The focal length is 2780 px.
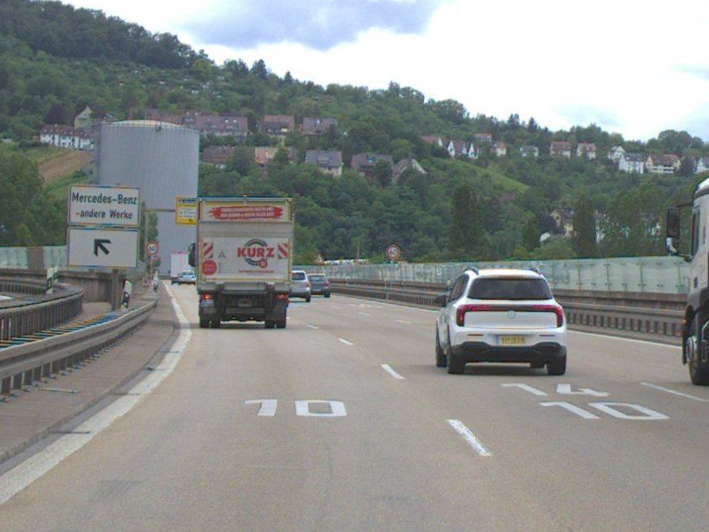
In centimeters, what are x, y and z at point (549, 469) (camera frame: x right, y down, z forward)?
(160, 166, 2278)

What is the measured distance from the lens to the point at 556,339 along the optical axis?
42.5m

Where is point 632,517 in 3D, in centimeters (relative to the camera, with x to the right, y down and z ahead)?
(184, 166, 1838)

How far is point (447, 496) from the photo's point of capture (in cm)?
2008

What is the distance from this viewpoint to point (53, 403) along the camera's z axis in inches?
1204

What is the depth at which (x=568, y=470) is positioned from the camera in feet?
74.8

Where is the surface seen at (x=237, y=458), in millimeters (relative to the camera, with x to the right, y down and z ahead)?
(-1005, 1642, 23868)

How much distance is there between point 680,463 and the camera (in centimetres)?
2397

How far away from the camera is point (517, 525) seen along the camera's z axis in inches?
698

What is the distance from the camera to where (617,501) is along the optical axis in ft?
64.6

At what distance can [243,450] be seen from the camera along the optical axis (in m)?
25.0

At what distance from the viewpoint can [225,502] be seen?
19264mm
